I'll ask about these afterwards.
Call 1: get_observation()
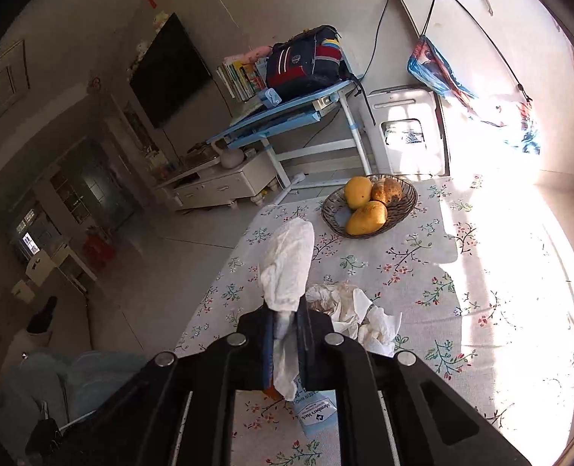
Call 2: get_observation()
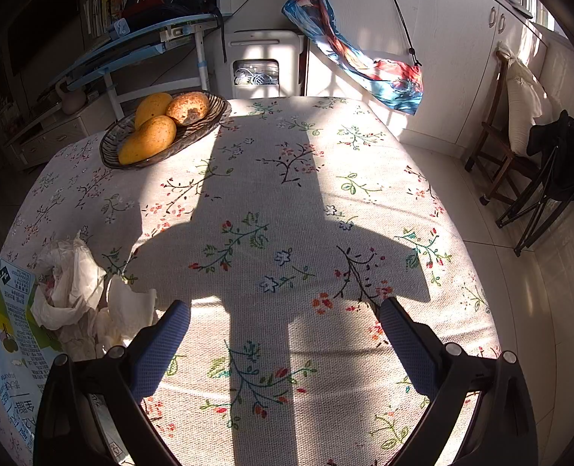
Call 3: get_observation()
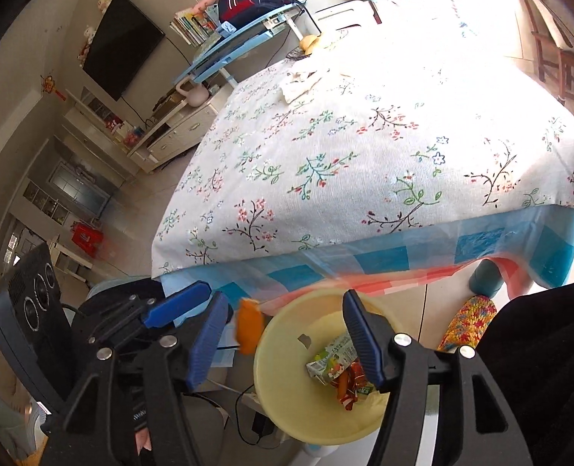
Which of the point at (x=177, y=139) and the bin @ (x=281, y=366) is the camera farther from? point at (x=177, y=139)
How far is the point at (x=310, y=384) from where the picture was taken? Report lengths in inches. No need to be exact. 15
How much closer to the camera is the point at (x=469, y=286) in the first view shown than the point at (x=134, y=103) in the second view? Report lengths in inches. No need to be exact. 33
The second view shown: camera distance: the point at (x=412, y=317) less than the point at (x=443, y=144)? yes
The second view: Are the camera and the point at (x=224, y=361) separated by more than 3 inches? yes
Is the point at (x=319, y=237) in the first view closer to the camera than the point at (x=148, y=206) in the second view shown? no
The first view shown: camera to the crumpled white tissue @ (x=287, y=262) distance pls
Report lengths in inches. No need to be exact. 4
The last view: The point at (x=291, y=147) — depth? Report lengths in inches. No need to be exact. 8
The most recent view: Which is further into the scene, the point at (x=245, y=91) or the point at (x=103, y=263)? point at (x=103, y=263)
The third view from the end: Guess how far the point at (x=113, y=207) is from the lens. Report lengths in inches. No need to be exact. 148
